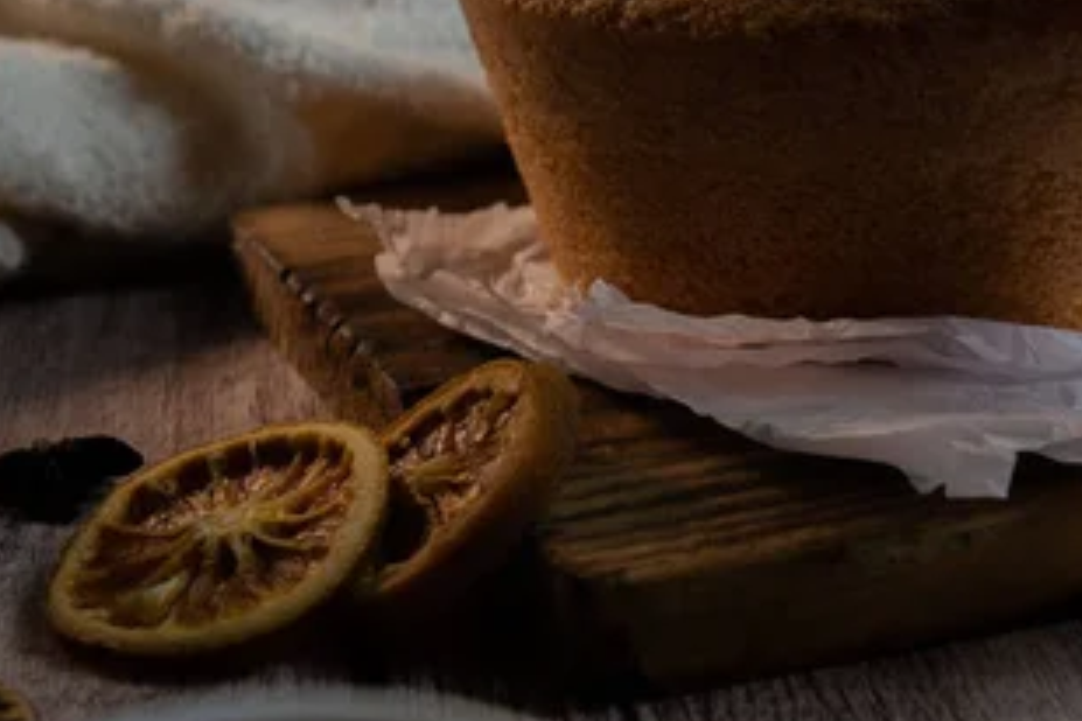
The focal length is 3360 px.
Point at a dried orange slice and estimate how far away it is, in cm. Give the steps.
Location: (222, 540)
Edge pixels: (54, 617), (386, 467)
Size in pixels = √((386 − 54)² + (617 − 467)²) = 364 px
True size ≈ 6.2 cm
Distance = focal length × true size / size in pixels = 3360 × 6.2 / 364 = 57.2 cm
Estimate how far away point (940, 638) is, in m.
0.575
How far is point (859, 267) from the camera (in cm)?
62.0
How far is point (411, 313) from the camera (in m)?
0.664
